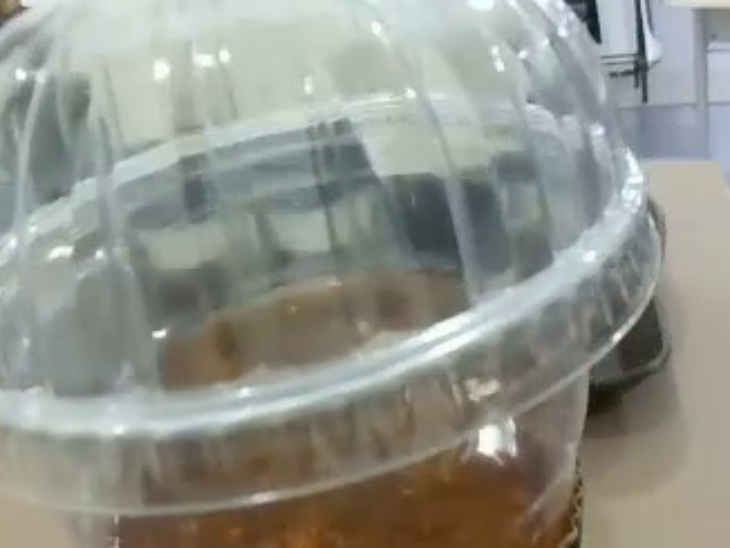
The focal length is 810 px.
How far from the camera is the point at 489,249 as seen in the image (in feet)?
0.261

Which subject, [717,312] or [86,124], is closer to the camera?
[86,124]

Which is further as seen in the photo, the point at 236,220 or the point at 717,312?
the point at 717,312

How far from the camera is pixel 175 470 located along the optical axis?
0.073m

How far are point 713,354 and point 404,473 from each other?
1.065ft

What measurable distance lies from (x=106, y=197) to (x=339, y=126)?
0.95 inches

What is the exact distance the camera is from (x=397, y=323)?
3.02 inches

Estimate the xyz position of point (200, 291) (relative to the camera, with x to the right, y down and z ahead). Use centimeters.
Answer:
(-1.6, 0.2, 7.6)

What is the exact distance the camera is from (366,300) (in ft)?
0.252

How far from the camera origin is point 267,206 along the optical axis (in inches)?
3.03

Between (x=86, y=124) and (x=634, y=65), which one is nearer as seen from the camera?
(x=86, y=124)

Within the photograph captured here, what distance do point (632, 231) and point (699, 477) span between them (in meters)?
0.245

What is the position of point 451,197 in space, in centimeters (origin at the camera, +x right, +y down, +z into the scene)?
(0.8, -0.7, 7.9)

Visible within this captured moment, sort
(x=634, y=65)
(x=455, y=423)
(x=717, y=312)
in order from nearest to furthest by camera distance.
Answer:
(x=455, y=423) < (x=717, y=312) < (x=634, y=65)

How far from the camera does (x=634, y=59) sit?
13.005 feet

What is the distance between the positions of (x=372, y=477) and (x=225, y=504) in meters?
0.015

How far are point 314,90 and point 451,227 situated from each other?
0.063ft

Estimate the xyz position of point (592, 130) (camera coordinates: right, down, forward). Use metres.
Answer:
(0.025, -0.016, 0.088)

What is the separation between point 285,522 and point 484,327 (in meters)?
0.028

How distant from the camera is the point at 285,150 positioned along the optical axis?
0.078 metres

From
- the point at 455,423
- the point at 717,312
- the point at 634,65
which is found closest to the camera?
the point at 455,423

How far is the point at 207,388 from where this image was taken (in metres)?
0.075

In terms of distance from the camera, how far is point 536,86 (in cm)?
8.5
